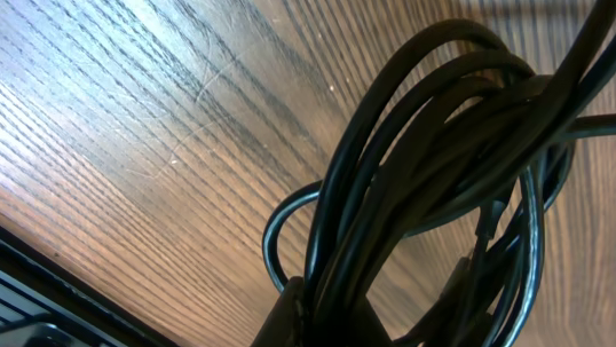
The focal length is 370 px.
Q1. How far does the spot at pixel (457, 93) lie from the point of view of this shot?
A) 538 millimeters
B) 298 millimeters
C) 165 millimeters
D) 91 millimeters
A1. D)

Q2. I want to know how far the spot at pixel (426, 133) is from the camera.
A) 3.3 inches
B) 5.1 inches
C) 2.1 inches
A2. A)

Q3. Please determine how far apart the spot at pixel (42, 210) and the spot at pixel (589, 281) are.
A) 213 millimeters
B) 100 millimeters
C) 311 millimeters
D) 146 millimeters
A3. C)

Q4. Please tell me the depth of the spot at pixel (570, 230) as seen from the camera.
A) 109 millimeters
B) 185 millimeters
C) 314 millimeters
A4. B)

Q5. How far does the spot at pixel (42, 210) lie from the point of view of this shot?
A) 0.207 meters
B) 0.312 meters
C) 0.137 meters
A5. A)

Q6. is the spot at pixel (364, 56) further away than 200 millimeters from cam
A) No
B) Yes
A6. A)

